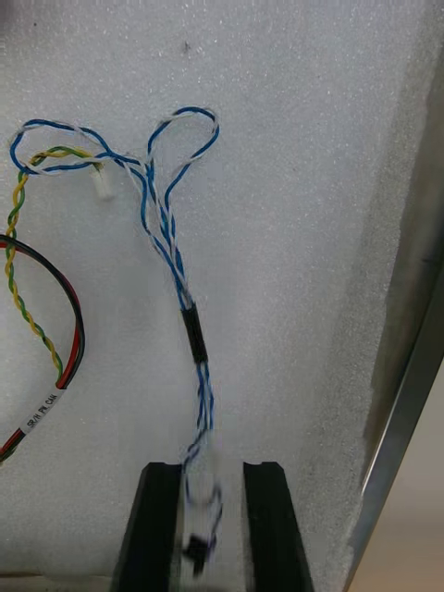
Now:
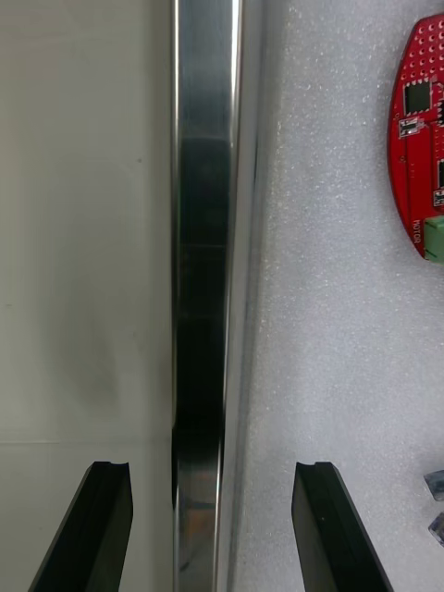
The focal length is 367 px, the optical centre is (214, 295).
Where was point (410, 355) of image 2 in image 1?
out of view
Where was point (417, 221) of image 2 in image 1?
out of view
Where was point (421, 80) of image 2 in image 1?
out of view
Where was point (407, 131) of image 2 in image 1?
out of view
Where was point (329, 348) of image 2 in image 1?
out of view
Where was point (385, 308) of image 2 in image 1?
out of view
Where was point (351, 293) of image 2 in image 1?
out of view
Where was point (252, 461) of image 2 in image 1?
out of view
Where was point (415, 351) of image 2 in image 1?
out of view
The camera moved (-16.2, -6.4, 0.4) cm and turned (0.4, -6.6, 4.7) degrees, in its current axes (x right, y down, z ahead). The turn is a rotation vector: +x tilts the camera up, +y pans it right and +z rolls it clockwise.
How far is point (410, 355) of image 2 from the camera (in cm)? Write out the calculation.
In image 1: out of view, so can't triangulate
Estimated depth ≈ 10.5 cm
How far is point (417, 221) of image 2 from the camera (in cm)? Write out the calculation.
In image 1: out of view, so can't triangulate
Estimated depth ≈ 9.0 cm
